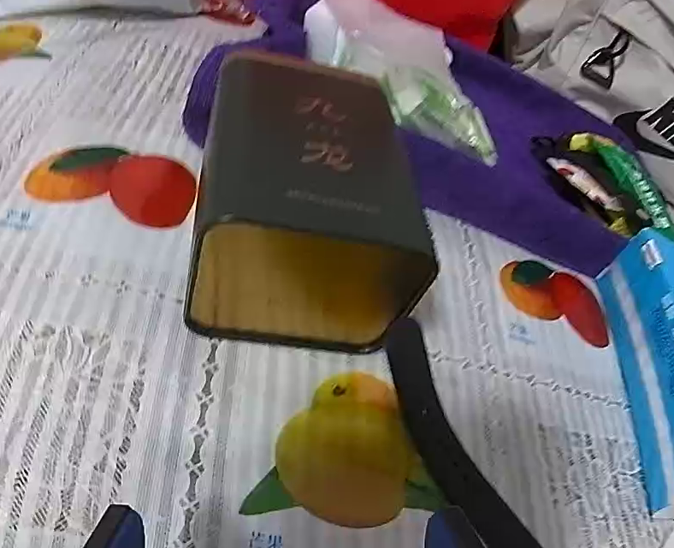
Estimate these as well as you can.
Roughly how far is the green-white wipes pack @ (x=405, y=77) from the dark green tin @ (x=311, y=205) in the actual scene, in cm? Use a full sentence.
The actual distance between the green-white wipes pack @ (x=405, y=77) and the dark green tin @ (x=311, y=205) is close to 16.2 centimeters.
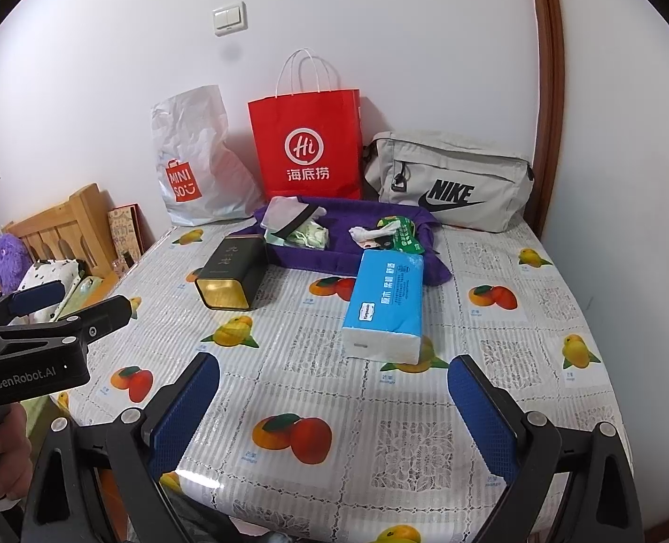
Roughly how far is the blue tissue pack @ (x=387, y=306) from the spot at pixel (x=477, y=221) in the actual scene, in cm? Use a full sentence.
The actual distance between the blue tissue pack @ (x=387, y=306) and the spot at pixel (x=477, y=221) is close to 36.4 centimeters.
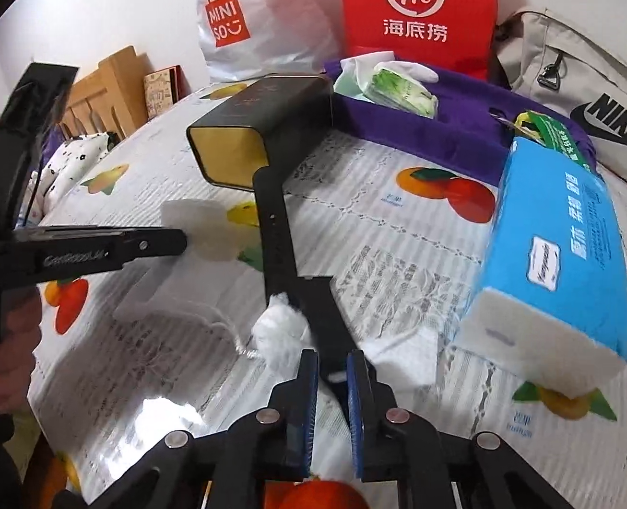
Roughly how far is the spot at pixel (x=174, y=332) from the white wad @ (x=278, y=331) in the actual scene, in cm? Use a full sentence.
The actual distance between the spot at pixel (x=174, y=332) and the white wad @ (x=278, y=331) is close to 7.2 centimeters.
